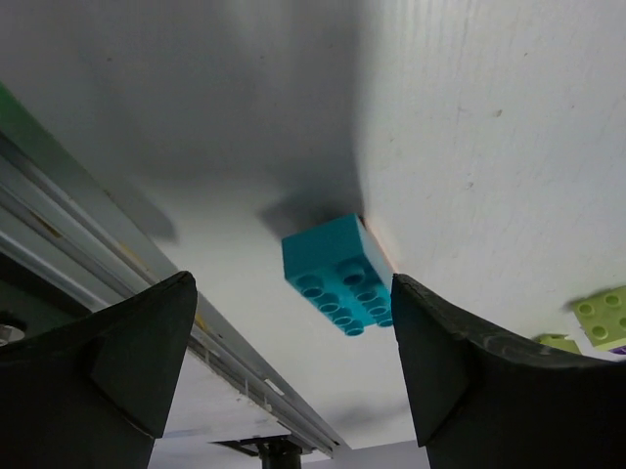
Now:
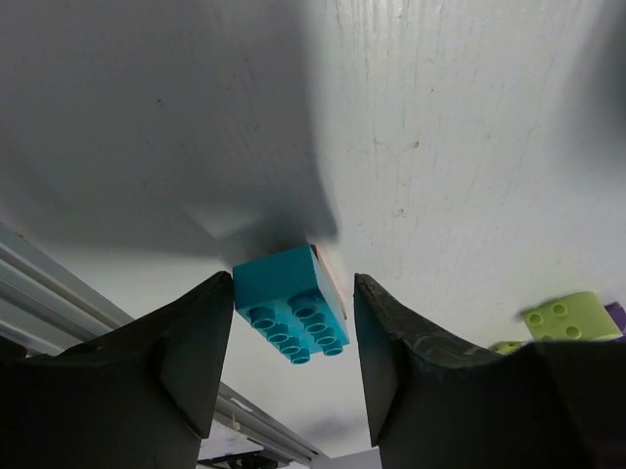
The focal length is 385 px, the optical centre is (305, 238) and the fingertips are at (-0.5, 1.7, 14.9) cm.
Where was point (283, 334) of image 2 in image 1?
[333, 304]
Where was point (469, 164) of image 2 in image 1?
[547, 137]
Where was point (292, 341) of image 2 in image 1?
[344, 311]
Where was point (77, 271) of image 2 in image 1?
[153, 229]
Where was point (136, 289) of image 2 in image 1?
[201, 253]
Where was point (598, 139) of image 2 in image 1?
out of view
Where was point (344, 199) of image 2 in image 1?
[416, 169]
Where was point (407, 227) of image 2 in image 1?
[473, 202]
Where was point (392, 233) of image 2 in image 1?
[458, 207]
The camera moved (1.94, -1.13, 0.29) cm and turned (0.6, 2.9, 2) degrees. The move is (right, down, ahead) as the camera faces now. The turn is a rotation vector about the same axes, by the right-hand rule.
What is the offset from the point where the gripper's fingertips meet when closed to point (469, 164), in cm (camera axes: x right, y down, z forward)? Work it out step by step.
Same point in image 1: (547, 137)
Lens distortion: small
Without the rotation = (547, 137) rotated by (-0.6, -2.9, -2) degrees = (517, 136)
Shift in x = 517 - 469 = 48 px
Pixels from centre = 517 - 305 = 212 px
Depth = (focal length × move right - pixels from centre × move ahead) / shift = (385 × 1.94 - 212 × 0.29) / 48 = (746.9 - 61.48) / 48 = 685.42 / 48 = 14.3 cm
Right of the camera = (x - centre x) × depth / focal length = (469 - 305) × 14.3 / 385 = 6.1 cm
Down from the camera = (y - centre y) × depth / focal length = (164 - 238) × 14.3 / 385 = -2.7 cm
From the fingertips = (right, down, depth) - fingertips = (6.1, -2.7, 14.3) - (-0.5, 1.7, 14.9) = (6.6, -4.4, -0.6) cm
Between the fingers? no
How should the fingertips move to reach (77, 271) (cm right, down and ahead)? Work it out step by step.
Same point in image 1: (153, 229)
Lens distortion: small
Without the rotation = (153, 229) rotated by (-0.6, -2.9, -2) degrees = (130, 239)
Shift in x = 130 - 77 = 53 px
Pixels from centre = 130 - 305 = -175 px
Depth = (focal length × move right - pixels from centre × move ahead) / shift = (385 × 1.94 - (-175) × 0.29) / 53 = (746.9 - (-50.75)) / 53 = 797.65 / 53 = 15.0 cm
Right of the camera = (x - centre x) × depth / focal length = (77 - 305) × 15.0 / 385 = -8.9 cm
Down from the camera = (y - centre y) × depth / focal length = (271 - 238) × 15.0 / 385 = 1.3 cm
From the fingertips = (right, down, depth) - fingertips = (-8.9, 1.3, 15.0) - (-0.5, 1.7, 14.9) = (-8.4, -0.4, 0.1) cm
Between the fingers? no
